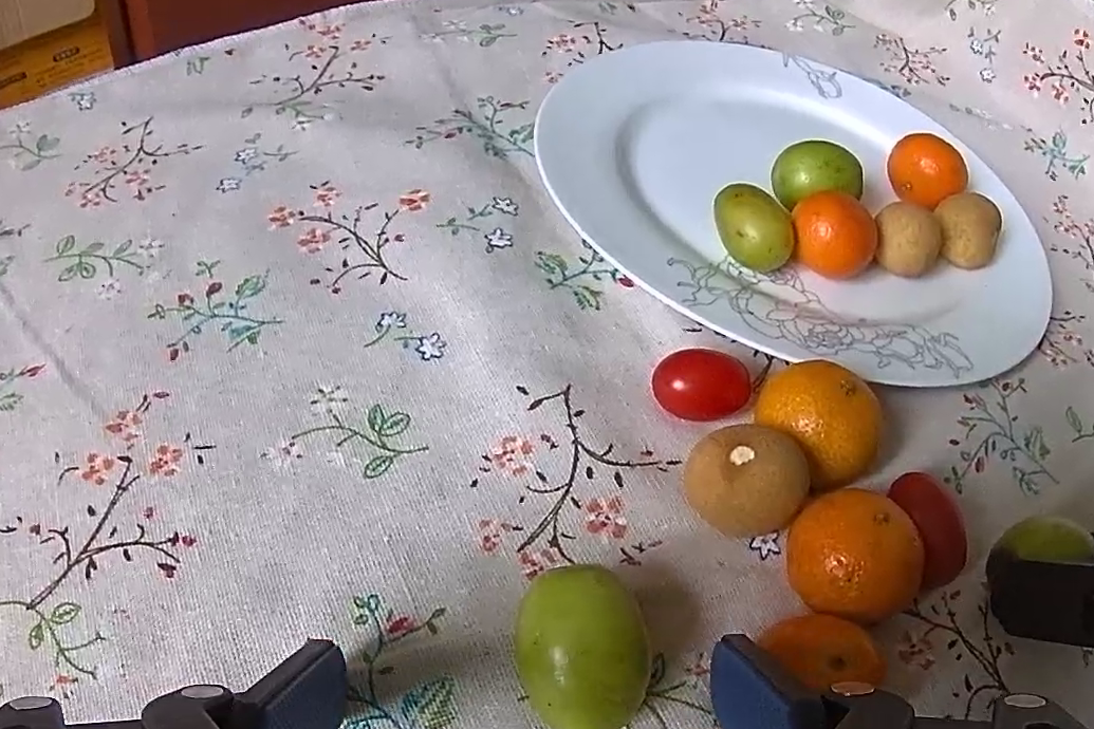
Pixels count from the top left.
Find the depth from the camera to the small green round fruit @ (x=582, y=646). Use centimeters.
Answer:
14.9cm
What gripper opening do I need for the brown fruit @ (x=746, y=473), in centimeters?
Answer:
3.0cm
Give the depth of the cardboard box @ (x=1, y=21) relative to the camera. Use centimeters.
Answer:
33.1cm
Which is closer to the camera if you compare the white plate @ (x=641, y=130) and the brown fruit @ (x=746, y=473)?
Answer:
The brown fruit
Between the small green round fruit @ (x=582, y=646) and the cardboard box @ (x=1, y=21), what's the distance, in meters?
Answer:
0.473m
